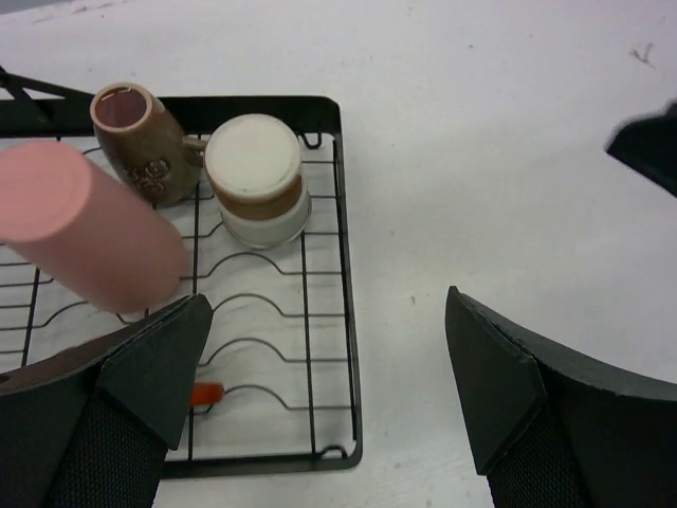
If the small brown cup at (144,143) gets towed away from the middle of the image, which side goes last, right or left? Right
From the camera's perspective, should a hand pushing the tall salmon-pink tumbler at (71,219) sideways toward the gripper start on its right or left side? Left
